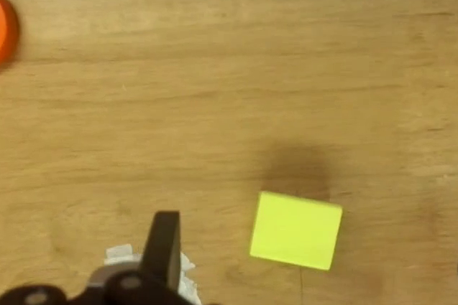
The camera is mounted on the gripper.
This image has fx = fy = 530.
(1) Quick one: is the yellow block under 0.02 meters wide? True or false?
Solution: False.
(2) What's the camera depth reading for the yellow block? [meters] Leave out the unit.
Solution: 0.218
